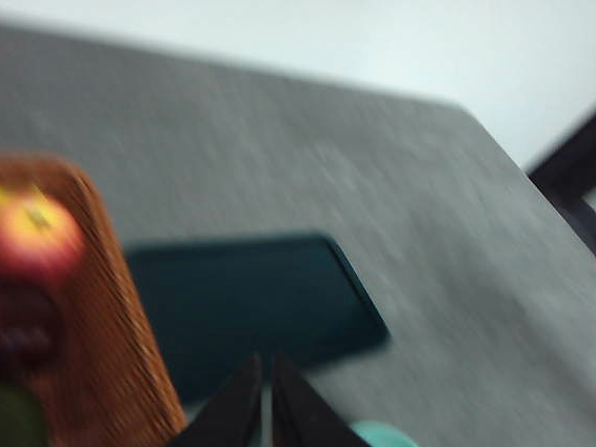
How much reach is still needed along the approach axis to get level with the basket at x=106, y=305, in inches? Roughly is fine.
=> 9 in
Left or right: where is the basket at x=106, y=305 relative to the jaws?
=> left
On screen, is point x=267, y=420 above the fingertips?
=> no
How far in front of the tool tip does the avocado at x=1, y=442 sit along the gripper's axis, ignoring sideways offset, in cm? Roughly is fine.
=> 11 cm
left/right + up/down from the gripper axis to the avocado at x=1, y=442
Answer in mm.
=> left by 149 mm; down by 122 mm
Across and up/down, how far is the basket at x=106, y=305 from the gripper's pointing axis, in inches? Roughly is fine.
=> left by 5 in; down by 4 in
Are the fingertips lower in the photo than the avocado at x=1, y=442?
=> no
